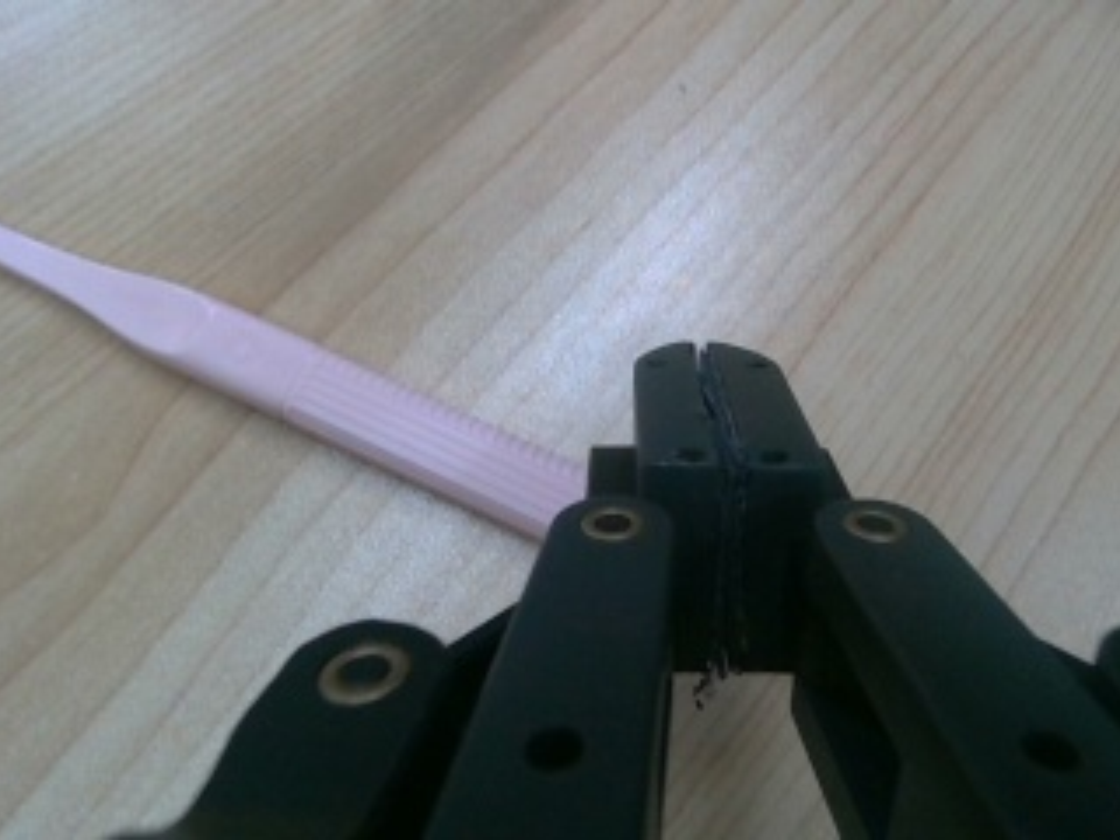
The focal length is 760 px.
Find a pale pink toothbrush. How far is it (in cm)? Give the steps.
Pixel: (264, 362)
Edges: (220, 385), (252, 315)
Span in pixels = √((252 - 220)² + (385 - 315)²) = 77 px
True span ≈ 1.2 cm
Depth = focal length × true span / span in pixels = 760 × 1.2 / 77 = 11.8 cm
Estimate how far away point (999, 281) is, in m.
0.14
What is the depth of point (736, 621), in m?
0.08
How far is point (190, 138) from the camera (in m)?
0.13
